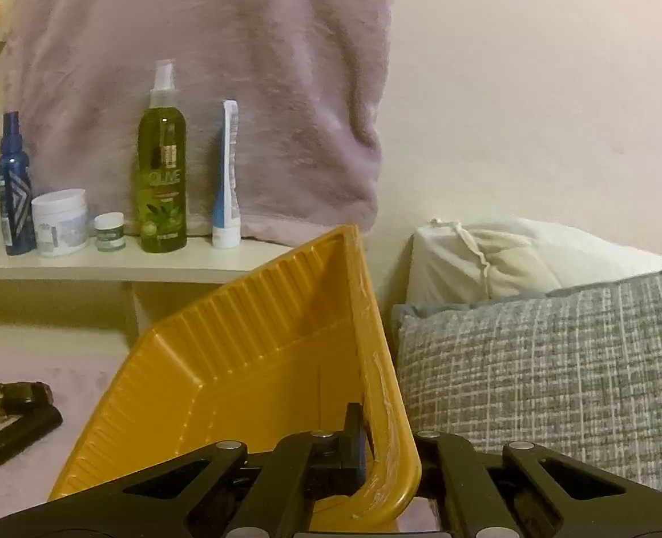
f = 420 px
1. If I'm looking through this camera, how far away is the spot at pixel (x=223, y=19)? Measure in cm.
~34.1 centimetres
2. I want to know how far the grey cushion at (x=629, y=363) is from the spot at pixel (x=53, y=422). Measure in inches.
~16.1 inches
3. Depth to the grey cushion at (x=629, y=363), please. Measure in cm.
~20.6 centimetres
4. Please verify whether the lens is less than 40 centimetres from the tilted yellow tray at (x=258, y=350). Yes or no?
Yes
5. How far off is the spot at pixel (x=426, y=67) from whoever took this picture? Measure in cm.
~40.7 centimetres
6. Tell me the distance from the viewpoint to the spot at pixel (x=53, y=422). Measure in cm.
~27.2 centimetres
